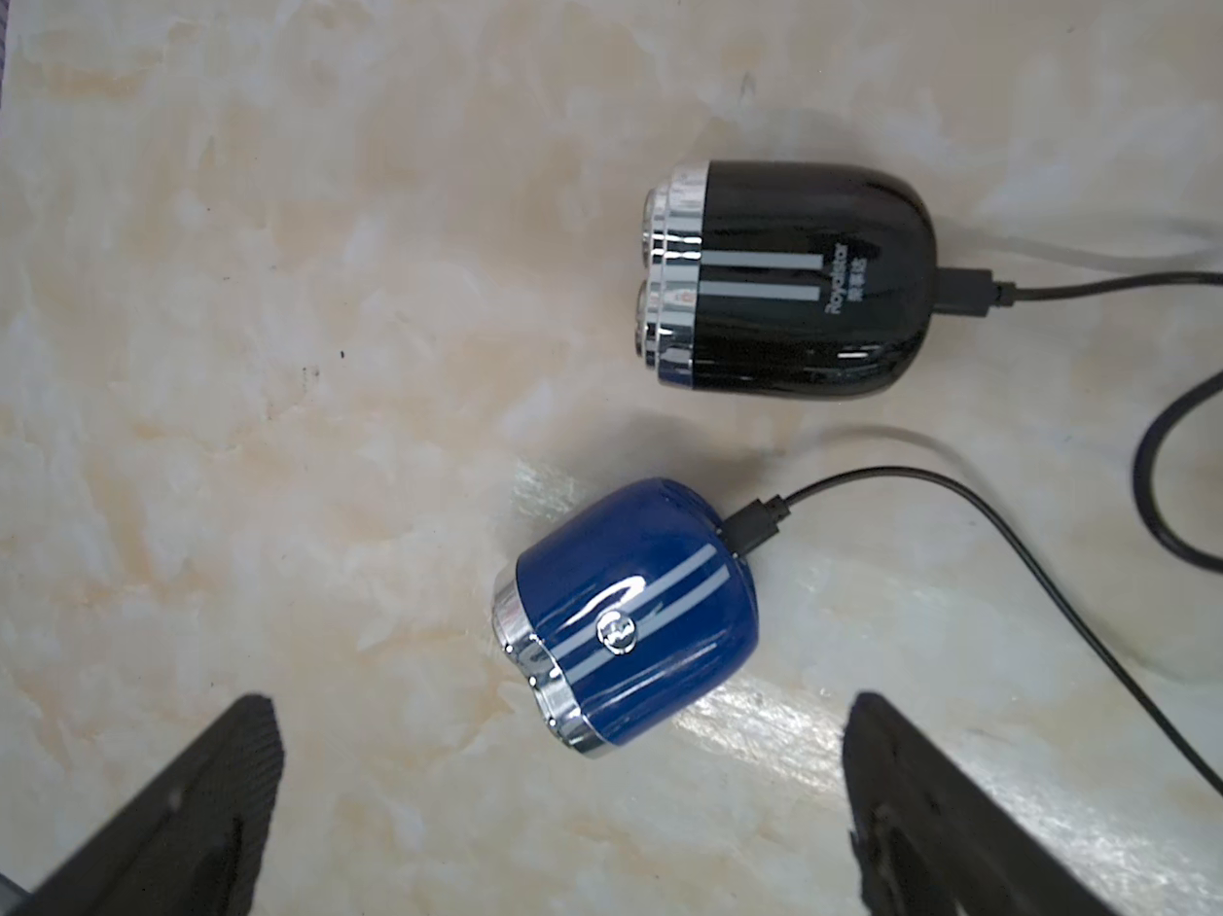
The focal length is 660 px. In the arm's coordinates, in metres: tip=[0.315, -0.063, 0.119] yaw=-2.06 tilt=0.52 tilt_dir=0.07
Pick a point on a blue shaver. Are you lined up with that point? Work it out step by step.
Blue shaver: at (635, 612)
Where the gripper would land: (651, 564)
Gap right in the picture ≈ -0.004 m
Gap up in the picture ≈ -0.011 m
Picture right, in the arm's axes = (cos(yaw), sin(yaw)) = (cos(-2.06), sin(-2.06)) = (-0.470, -0.883)
Picture up, in the arm's axes = (-sin(yaw), cos(yaw)) = (0.883, -0.470)
Move = gap right × picture right + gap up × picture up = -0.004 × (-0.470, -0.883) + (-0.011) × (0.883, -0.470) = (-0.008, 0.009) m
Target = tip + move = (0.315, -0.063) + (-0.008, 0.009) = (0.307, -0.054) m
Length of the move = √((-0.008)² + 0.009²) = 0.012 m
Lined up (within 0.02 m)? 0.012 < 0.02, so yes
